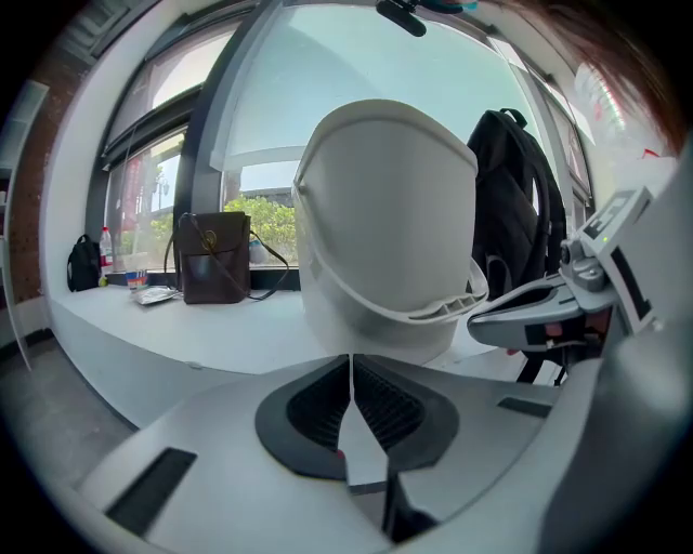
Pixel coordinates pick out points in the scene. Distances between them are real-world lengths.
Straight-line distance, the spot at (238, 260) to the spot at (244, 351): 8 in.
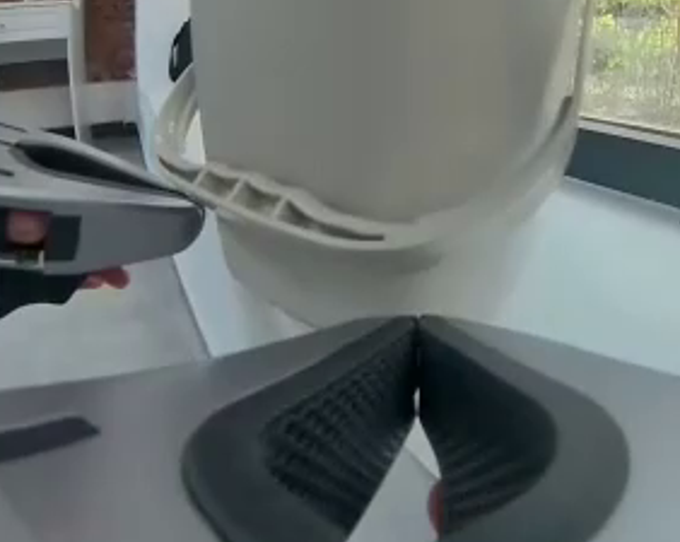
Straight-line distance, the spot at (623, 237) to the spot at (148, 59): 57 in.
